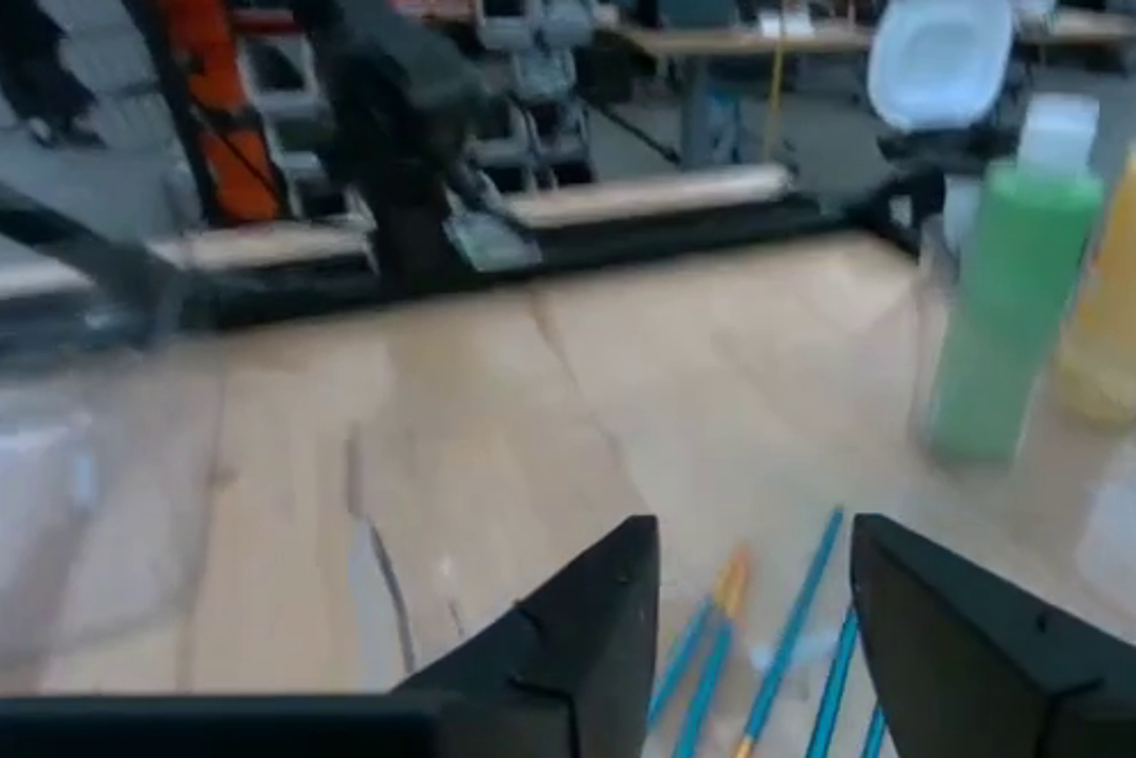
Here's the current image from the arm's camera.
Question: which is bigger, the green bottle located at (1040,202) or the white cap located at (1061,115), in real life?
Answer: the green bottle

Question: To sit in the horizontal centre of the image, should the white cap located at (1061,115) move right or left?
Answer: left

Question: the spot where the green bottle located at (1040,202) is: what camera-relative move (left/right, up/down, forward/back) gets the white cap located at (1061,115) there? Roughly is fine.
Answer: 1 cm left, then 3 cm down, then 0 cm forward

